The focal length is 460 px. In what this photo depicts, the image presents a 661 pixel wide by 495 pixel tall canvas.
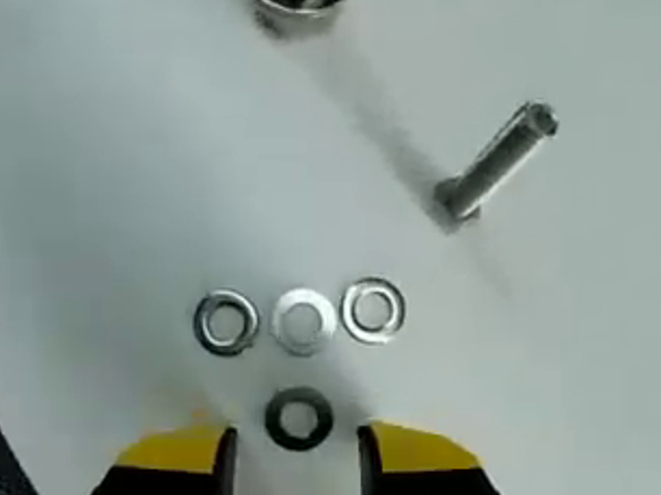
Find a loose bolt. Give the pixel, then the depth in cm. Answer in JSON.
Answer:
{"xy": [497, 163], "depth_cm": 10.7}

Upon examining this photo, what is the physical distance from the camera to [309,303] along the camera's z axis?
0.136 metres

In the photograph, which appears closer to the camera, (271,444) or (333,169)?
(271,444)

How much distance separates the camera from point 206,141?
0.474 ft

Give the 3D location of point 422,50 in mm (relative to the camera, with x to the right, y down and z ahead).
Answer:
(36, -74, 160)

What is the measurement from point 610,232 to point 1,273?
221 millimetres

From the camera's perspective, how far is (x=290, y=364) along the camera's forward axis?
0.131m

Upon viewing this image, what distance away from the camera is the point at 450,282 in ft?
0.462

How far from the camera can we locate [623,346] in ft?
0.463

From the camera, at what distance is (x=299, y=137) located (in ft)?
0.484

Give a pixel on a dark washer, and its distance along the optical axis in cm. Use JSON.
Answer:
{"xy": [299, 418], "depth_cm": 12.8}

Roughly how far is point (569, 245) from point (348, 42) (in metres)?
0.109

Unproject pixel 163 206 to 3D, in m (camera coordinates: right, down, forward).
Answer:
(-0.053, -0.013, 0.138)

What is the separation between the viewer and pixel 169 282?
0.133 metres

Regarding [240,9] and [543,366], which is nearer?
[543,366]

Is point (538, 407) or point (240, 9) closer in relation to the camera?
point (538, 407)

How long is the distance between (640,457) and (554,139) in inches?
5.01

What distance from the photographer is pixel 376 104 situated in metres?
0.153

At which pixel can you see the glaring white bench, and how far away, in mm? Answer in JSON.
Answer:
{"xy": [633, 33], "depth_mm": 178}

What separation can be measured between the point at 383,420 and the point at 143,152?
11.5 centimetres
